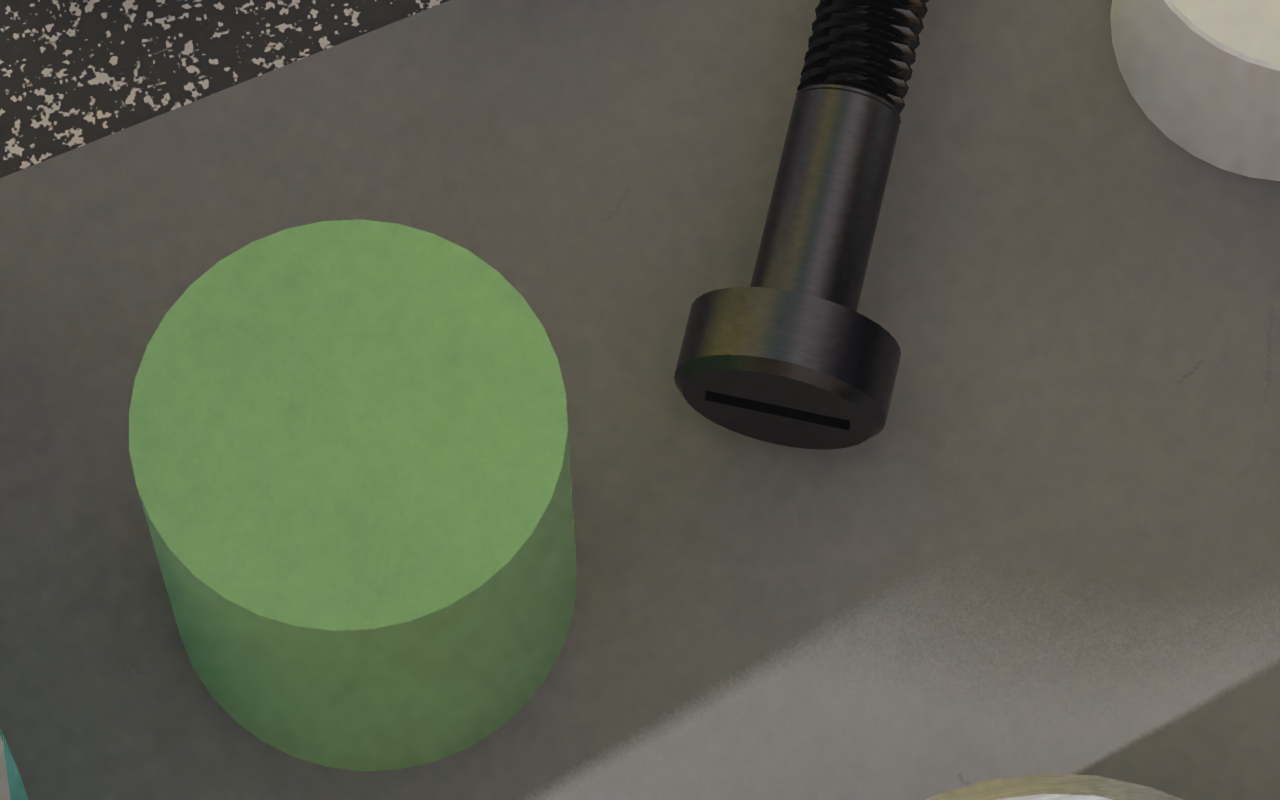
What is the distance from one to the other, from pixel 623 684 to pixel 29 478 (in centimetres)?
9.0

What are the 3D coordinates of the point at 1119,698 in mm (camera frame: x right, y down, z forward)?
(67, 42, 727)

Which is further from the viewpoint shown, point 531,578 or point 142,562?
point 142,562

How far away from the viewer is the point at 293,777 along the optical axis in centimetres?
72.4

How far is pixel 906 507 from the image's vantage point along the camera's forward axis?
0.738m

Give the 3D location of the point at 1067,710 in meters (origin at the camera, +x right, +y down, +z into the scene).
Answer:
(0.060, 0.043, 0.727)

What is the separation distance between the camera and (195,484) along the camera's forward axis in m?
0.674

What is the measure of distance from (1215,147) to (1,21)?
17.9cm

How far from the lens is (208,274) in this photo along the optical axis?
684 mm

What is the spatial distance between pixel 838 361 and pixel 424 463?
0.230 ft

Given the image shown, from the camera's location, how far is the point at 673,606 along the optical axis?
733mm

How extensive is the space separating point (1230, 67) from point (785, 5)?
0.075 meters

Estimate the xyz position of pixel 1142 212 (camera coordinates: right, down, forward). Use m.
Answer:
(0.073, -0.027, 0.754)

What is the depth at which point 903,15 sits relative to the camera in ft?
2.438

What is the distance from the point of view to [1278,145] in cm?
74.3

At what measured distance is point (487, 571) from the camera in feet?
2.195

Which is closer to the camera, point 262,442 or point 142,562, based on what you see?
point 262,442

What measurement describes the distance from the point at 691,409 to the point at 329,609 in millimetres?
93

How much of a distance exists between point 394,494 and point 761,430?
80 mm

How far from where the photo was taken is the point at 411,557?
0.670 metres
